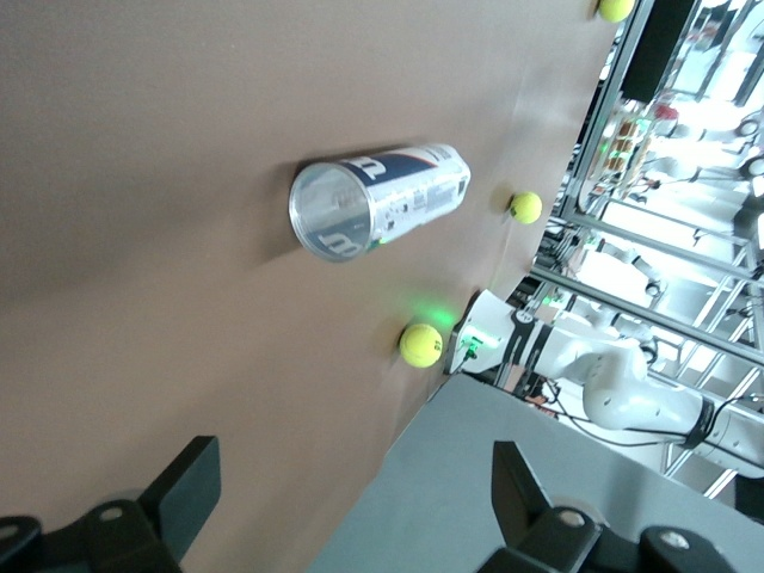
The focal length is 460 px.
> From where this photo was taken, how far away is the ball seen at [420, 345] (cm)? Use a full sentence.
The distance from the camera to the ball seen at [420, 345] is 69.8cm.
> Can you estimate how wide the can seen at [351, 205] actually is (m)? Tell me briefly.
In reality, the can seen at [351, 205] is 0.069m wide.
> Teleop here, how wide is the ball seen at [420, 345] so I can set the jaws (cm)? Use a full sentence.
A gripper closing on the ball seen at [420, 345] needs an opening of about 6.6cm.
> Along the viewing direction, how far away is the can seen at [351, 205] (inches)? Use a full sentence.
The can seen at [351, 205] has a depth from the camera of 13.5in.
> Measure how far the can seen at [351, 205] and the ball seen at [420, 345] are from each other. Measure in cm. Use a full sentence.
Taking depth into account, the can seen at [351, 205] and the ball seen at [420, 345] are 39.2cm apart.
